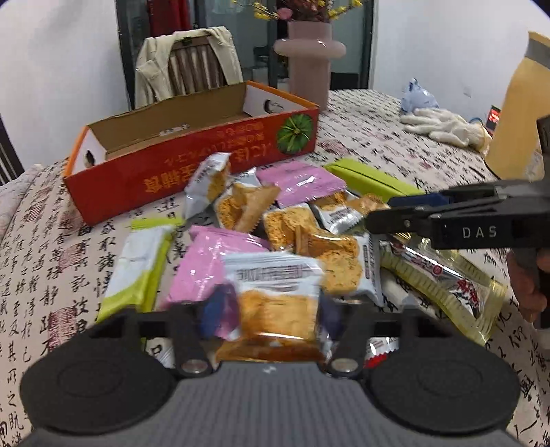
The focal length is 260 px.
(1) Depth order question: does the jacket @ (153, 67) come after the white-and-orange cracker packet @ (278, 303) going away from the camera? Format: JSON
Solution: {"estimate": true}
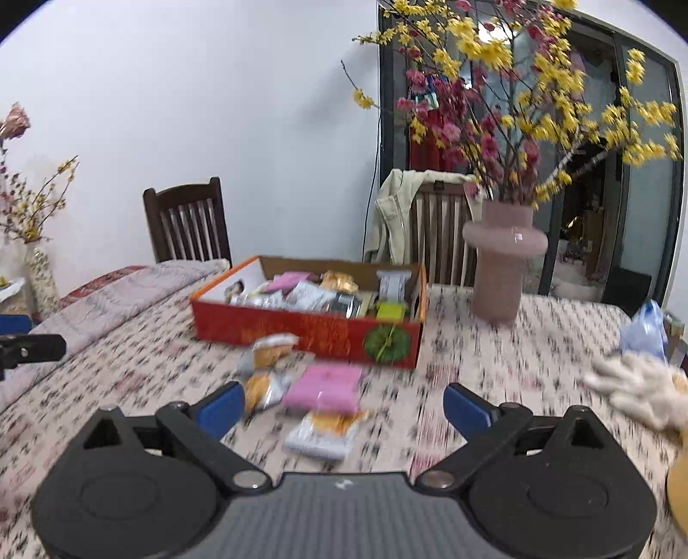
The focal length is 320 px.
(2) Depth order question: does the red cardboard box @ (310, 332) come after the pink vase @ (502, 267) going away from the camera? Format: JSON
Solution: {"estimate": false}
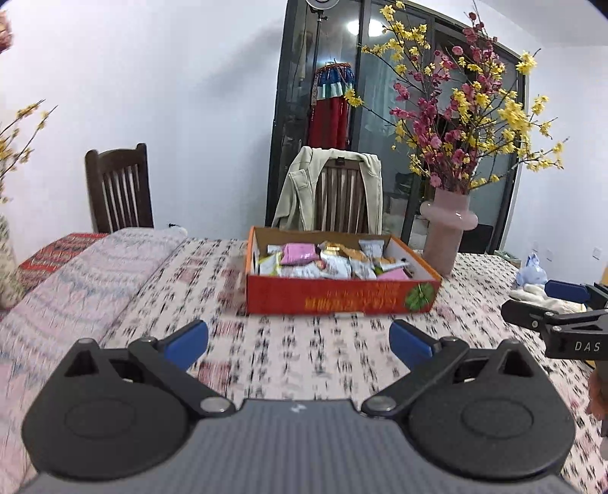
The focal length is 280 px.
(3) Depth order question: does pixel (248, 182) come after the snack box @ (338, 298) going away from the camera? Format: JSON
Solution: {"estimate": true}
